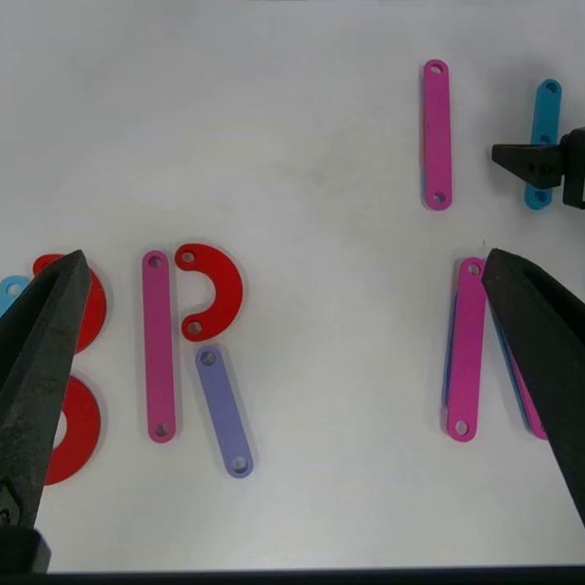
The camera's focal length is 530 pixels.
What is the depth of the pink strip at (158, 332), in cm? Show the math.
Actual size ≈ 13.0 cm
Edges: (155, 250), (162, 442)
Apparent size = √((162 − 155)² + (442 − 250)²) = 192 px
Distance = focal length × actual size / apparent size = 530 × 13.0 / 192 = 35.9 cm
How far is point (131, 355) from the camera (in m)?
0.353
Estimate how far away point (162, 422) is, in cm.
33.8
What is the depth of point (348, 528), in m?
0.334
